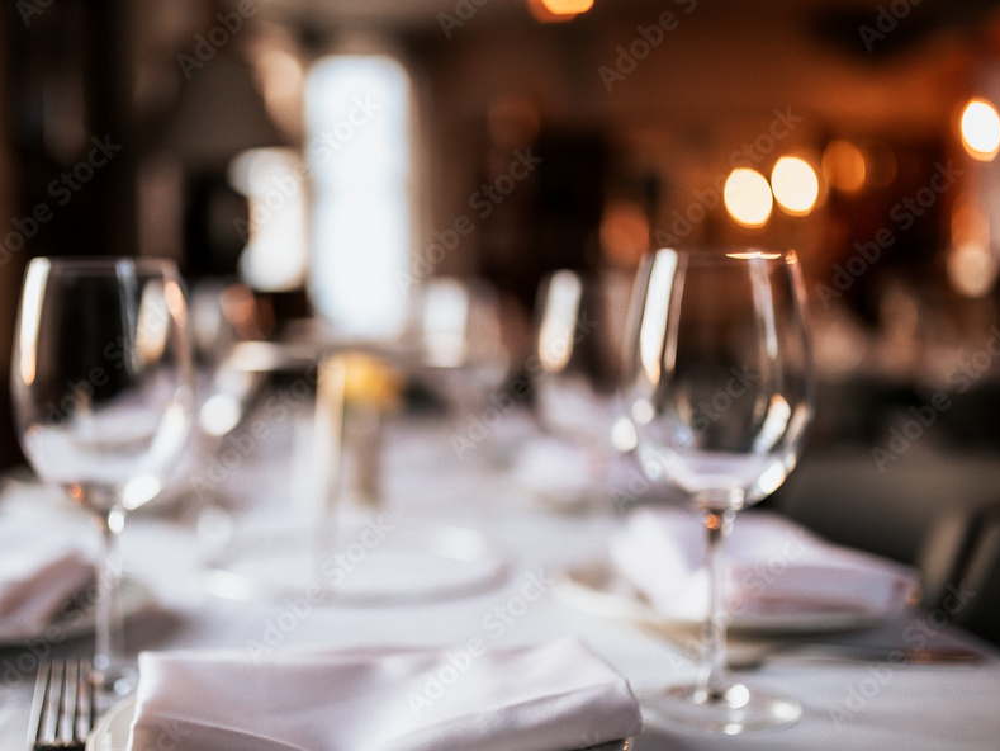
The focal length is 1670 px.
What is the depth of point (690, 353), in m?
0.836
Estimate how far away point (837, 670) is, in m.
0.887
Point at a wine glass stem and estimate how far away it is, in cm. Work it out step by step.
Position in the image: (715, 608)
Opposite edges: (712, 697), (717, 509)
Apparent size = sqrt((717 - 712)**2 + (697 - 509)**2) = 188 px
Actual size ~ 9.3 cm
Distance from the camera = focal length * actual size / apparent size = 1670 * 9.3 / 188 = 82.6 cm
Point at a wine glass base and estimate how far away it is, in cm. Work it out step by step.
Position in the image: (721, 709)
Opposite edges: (641, 704), (801, 713)
Apparent size = sqrt((801 - 641)**2 + (713 - 704)**2) = 160 px
Actual size ~ 7.8 cm
Distance from the camera = focal length * actual size / apparent size = 1670 * 7.8 / 160 = 81.4 cm
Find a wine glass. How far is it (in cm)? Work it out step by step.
Position in the image: (719, 425)
Opposite edges: (719, 254), (723, 730)
Apparent size = sqrt((723 - 719)**2 + (730 - 254)**2) = 476 px
Actual size ~ 23.3 cm
Distance from the camera = focal length * actual size / apparent size = 1670 * 23.3 / 476 = 81.7 cm
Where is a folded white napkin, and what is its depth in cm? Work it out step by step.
Position in the image: (374, 714)
Opposite edges: (134, 722), (636, 703)
Apparent size = sqrt((636 - 134)**2 + (722 - 703)**2) = 502 px
Actual size ~ 21.6 cm
Distance from the camera = focal length * actual size / apparent size = 1670 * 21.6 / 502 = 71.9 cm
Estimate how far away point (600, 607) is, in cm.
97.2
